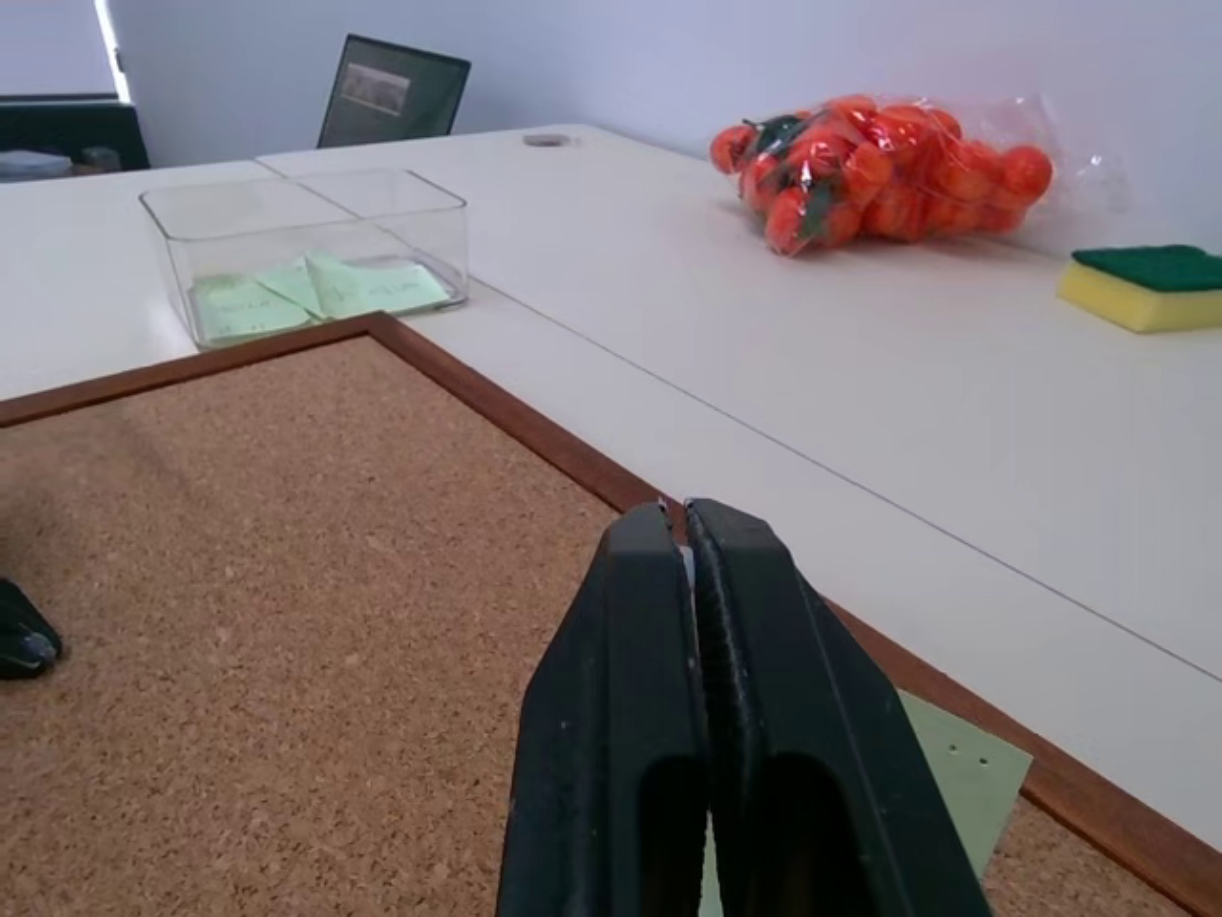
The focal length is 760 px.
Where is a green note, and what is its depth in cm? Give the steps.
Pixel: (235, 306)
Opposite edges: (198, 312), (284, 298)
Span in pixels = √((284 − 198)² + (312 − 298)²) = 87 px
Real span ≈ 4.0 cm
Depth = focal length × real span ÷ span in pixels = 760 × 4.0 ÷ 87 = 34.9 cm
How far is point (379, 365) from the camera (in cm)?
32.9
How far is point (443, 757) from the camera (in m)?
0.17
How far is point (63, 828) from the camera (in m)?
0.15
